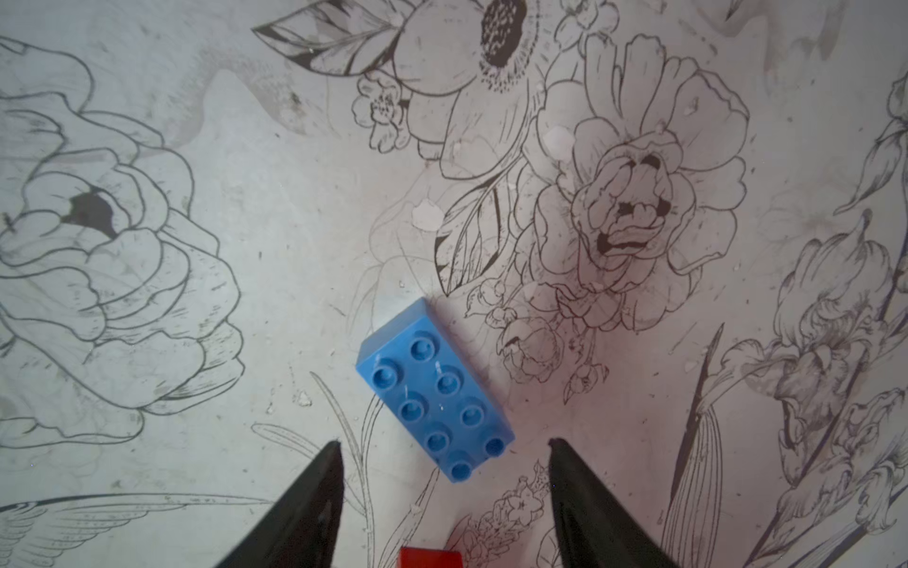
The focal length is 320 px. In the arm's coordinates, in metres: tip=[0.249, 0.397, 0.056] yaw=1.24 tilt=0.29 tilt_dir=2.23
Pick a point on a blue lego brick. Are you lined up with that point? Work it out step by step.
Blue lego brick: at (411, 365)
Spot straight below the gripper: (436, 406)
Offset right in the picture ≈ -0.009 m
Offset up in the picture ≈ 0.016 m
Picture right, in the arm's axes = (cos(yaw), sin(yaw)) = (cos(1.24), sin(1.24)) = (0.325, 0.946)
Picture up, in the arm's axes = (-sin(yaw), cos(yaw)) = (-0.946, 0.325)
Move = offset right × picture right + offset up × picture up = -0.009 × (0.325, 0.946) + 0.016 × (-0.946, 0.325) = (-0.018, -0.003) m
Goal = tip + move = (0.249, 0.397) + (-0.018, -0.003) = (0.231, 0.394) m
Distance to move = √((-0.018)² + (-0.003)²) = 0.018 m
Lined up (within 0.02 m)? 0.018 < 0.02, so yes
